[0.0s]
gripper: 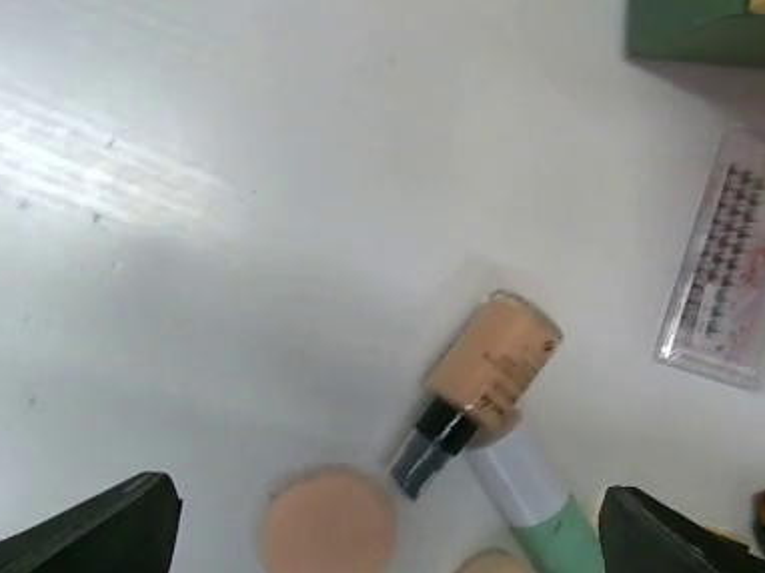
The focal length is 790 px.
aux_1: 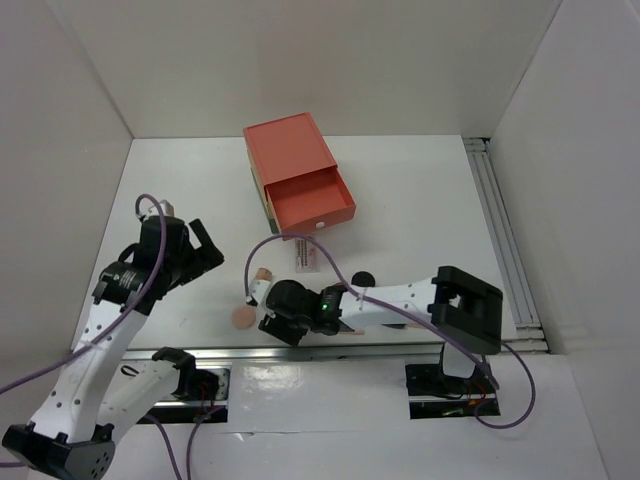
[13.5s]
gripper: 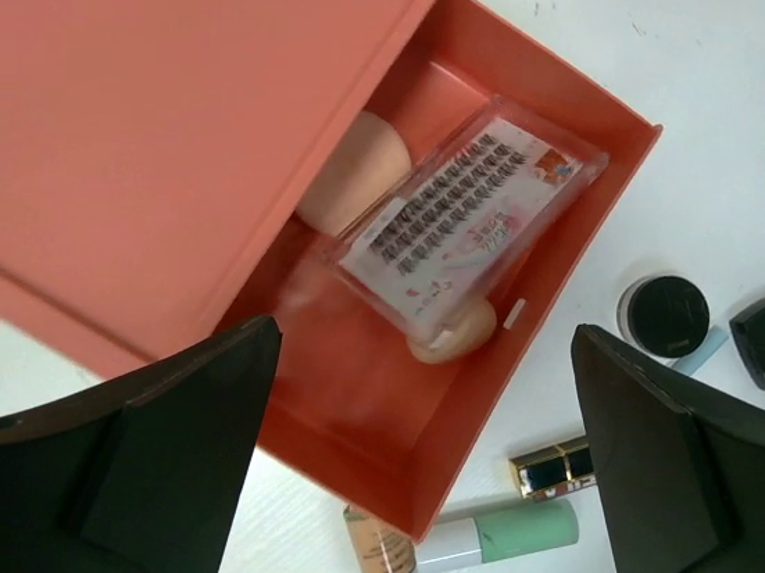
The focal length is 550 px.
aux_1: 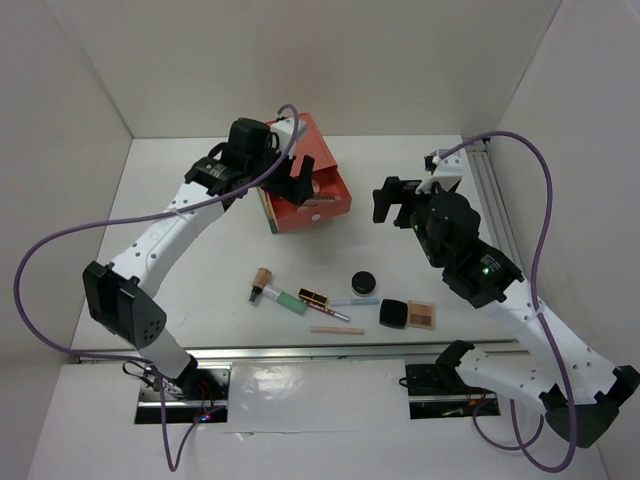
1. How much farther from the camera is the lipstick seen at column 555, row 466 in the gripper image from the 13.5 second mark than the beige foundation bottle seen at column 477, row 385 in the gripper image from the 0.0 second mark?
7.0 cm
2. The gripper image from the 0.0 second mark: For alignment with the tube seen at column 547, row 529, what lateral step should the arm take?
right by 6.4 cm
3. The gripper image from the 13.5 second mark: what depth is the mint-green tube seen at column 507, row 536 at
37.4 cm
